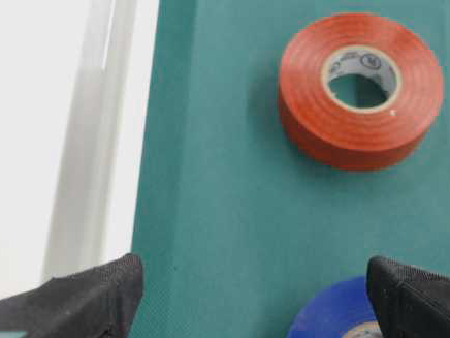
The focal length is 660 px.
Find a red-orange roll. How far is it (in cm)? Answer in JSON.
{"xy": [346, 136], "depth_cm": 28.3}
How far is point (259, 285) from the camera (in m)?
0.27
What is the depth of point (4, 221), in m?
0.28
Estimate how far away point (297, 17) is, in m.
0.33
